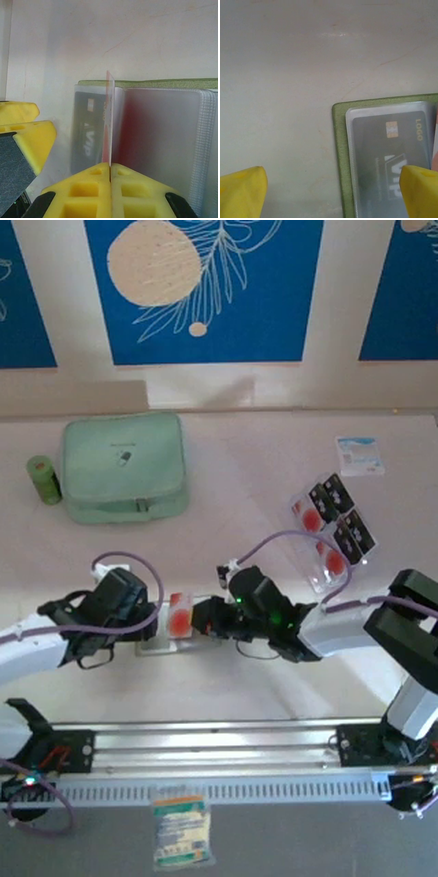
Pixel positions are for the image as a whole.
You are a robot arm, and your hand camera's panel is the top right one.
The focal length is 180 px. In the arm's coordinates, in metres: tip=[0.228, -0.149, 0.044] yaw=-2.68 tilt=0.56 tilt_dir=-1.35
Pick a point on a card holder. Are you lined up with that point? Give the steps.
Card holder: at (339, 154)
Going straight down, the gripper lands at: (326, 162)
Gap right in the picture ≈ 0.010 m
Gap up in the picture ≈ 0.006 m
Picture right, in the arm's axes = (cos(yaw), sin(yaw)) = (cos(-2.68), sin(-2.68)) = (-0.895, -0.445)
Picture up, in the arm's axes = (-sin(yaw), cos(yaw)) = (0.445, -0.895)
Move = gap right · picture right + gap up · picture up = 0.010 · (-0.895, -0.445) + 0.006 · (0.445, -0.895) = (-0.006, -0.010) m
New position = tip + move = (0.228, -0.149) + (-0.006, -0.010) = (0.222, -0.159) m
Length of the move = √((-0.006)² + (-0.010)²) = 0.012 m
Lined up (within 0.02 m)? 0.012 < 0.02, so yes
